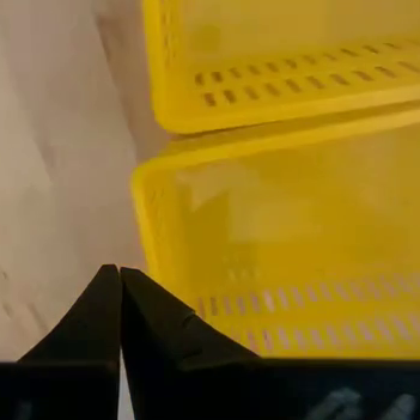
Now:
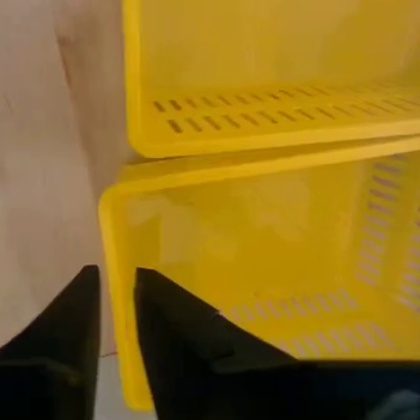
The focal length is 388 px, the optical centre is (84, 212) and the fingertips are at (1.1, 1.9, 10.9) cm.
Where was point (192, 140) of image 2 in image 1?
[224, 113]
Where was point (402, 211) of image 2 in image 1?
out of view
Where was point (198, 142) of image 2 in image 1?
[229, 115]
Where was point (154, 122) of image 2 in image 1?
[187, 97]
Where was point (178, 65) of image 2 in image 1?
[219, 34]
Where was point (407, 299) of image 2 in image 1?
out of view
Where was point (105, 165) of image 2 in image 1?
[150, 142]
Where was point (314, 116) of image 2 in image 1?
[371, 77]
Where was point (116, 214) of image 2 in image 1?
[148, 193]
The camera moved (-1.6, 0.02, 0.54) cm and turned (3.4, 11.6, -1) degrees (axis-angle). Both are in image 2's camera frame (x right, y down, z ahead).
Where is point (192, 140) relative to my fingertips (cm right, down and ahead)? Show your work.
Same point in image 1: (224, 113)
Lens distortion: small
With the camera's turn undone = (224, 113) rotated by (-3.4, -11.6, 1) degrees = (140, 143)
Disparity in x = 140 - 192 = -52 px
Pixels from centre = 140 - 84 = 56 px
Depth = (focal length * move right - pixels from centre * move ahead) / disparity = (388 * (-1.6) - 56 * 0.54) / (-52) = (-620.8 - 30.24) / (-52) = -651.04 / (-52) = 12.5 cm
Right of the camera = (x - centre x) * depth / focal length = (192 - 84) * 12.5 / 388 = 3.5 cm
Down from the camera = (y - centre y) * depth / focal length = (140 - 212) * 12.5 / 388 = -2.3 cm
From the fingertips = (right, down, depth) - fingertips = (3.5, -2.3, 12.5) - (1.1, 1.9, 10.9) = (2.4, -4.2, 1.6) cm
If I closed now, would that point be between the fingertips? no
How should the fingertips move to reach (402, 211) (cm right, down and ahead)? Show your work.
Same point in image 1: out of view, so can't triangulate
Depth: about 18.3 cm
Right of the camera: about 15.2 cm
Down from the camera: about -0.1 cm
From the fingertips = (right, down, depth) - fingertips = (15.2, -0.1, 18.3) - (1.1, 1.9, 10.9) = (14.1, -2.0, 7.4) cm
If I closed now, would that point be between the fingertips? no
